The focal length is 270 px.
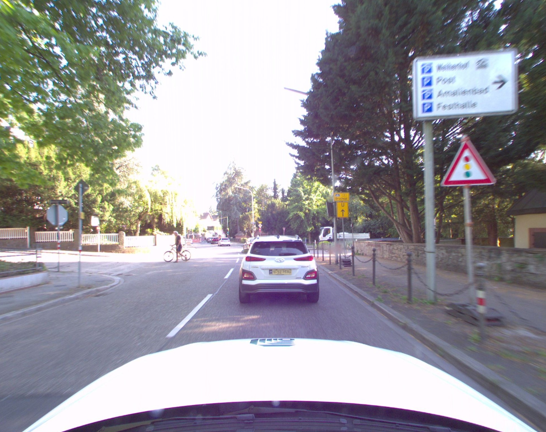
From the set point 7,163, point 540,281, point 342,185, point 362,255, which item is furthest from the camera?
point 362,255

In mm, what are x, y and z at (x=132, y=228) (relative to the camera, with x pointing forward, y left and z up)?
(28338, 14734, -1308)

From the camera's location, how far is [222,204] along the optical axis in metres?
77.8

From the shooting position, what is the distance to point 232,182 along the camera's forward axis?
76677 mm

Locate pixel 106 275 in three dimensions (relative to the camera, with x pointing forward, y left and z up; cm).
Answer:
(1157, 724, -258)

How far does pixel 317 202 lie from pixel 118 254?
3592 cm

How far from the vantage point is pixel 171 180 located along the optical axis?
4350cm

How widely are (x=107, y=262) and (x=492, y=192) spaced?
2017cm

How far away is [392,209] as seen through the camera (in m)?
16.5

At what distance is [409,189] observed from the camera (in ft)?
40.5

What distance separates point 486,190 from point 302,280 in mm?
12480

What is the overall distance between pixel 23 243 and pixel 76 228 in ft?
12.5

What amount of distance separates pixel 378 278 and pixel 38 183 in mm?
12671

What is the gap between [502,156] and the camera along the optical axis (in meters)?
9.83

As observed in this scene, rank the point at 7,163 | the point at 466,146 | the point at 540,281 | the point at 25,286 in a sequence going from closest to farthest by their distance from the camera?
the point at 466,146 → the point at 540,281 → the point at 25,286 → the point at 7,163

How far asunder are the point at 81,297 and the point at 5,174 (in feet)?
22.2

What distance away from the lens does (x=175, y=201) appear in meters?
26.4

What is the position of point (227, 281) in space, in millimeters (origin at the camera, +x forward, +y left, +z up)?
(9106, 1547, -2184)

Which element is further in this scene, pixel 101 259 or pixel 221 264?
pixel 101 259

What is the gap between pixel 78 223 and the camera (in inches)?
816

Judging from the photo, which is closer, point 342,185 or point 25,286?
point 25,286

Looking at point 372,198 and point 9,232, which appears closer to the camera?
point 372,198

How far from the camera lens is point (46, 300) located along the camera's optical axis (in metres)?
6.43
